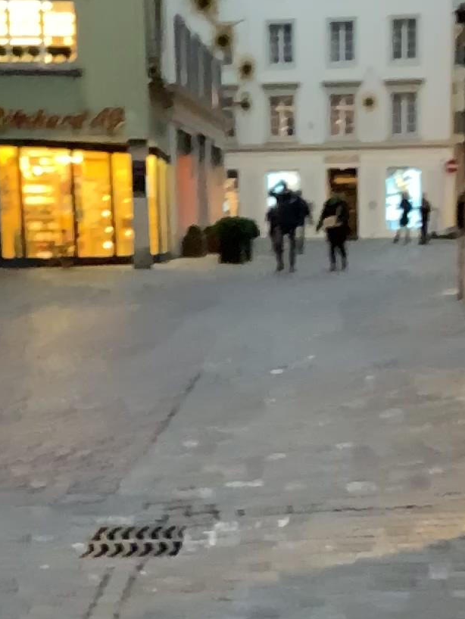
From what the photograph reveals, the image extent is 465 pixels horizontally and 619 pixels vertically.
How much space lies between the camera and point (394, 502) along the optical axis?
4.72m

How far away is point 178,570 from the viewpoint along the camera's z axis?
13.3ft

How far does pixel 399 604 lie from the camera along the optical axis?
359 cm

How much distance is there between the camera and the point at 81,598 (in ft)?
12.5
